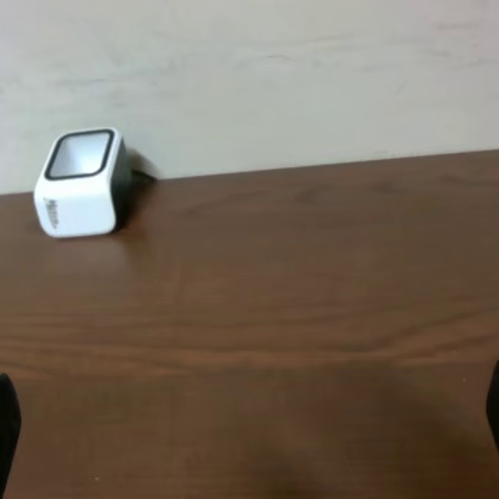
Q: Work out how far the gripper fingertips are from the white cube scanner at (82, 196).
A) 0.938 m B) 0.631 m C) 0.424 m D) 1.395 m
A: C) 0.424 m
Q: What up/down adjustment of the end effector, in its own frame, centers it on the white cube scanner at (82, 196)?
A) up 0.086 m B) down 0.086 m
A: B) down 0.086 m
